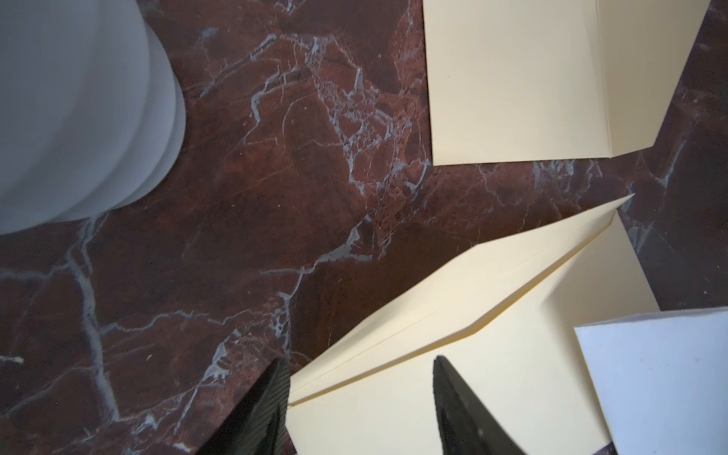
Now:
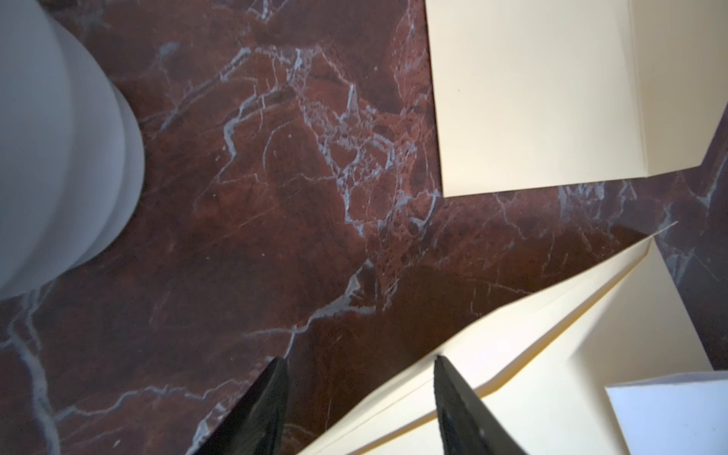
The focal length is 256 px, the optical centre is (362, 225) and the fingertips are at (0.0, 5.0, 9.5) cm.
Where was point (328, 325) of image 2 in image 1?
[331, 268]
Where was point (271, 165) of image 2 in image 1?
[289, 132]
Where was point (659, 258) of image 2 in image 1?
[622, 228]
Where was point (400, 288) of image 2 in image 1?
[394, 241]
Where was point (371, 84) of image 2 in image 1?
[375, 68]
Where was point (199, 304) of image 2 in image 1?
[223, 244]
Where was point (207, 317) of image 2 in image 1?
[230, 256]
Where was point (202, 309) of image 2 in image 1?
[226, 248]
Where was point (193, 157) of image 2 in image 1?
[225, 122]
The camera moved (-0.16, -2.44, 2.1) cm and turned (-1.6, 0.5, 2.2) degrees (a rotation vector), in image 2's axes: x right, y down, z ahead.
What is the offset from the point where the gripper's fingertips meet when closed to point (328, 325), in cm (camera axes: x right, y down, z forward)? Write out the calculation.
Same point in image 1: (331, 268)
Lens distortion: small
Without the rotation = (331, 268) rotated by (1.6, -0.5, -2.2) degrees = (330, 262)
Parallax in y = 262 - 325 = -63 px
Pixels from centre = 262 - 225 = 37 px
Depth = (focal length * move down - pixels from centre * move ahead) / parallax = (256 * (-2.44) - 37 * 2.1) / (-63) = (-624.64 - 77.7) / (-63) = -702.34 / (-63) = 11.1 cm
Right of the camera: about -1.5 cm
Down from the camera: about 4.1 cm
Offset = (right, down, depth) - fingertips = (-1.5, 4.1, 11.1) - (0.0, 5.0, 9.5) = (-1.5, -0.9, 1.6) cm
Between the fingers? no
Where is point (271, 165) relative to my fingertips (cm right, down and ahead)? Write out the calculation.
Same point in image 1: (289, 132)
Lens distortion: small
Without the rotation = (289, 132) rotated by (1.6, -0.5, -2.2) degrees = (282, 127)
Parallax in y = 127 - 165 = -38 px
Pixels from centre = 127 - 225 = -98 px
Depth = (focal length * move down - pixels from centre * move ahead) / parallax = (256 * (-2.44) - (-98) * 2.1) / (-38) = (-624.64 - (-205.8)) / (-38) = -418.84 / (-38) = 11.0 cm
Right of the camera: about -3.9 cm
Down from the camera: about -2.4 cm
Offset = (right, down, depth) - fingertips = (-3.9, -2.4, 11.0) - (0.0, 5.0, 9.5) = (-3.9, -7.4, 1.5) cm
Between the fingers? no
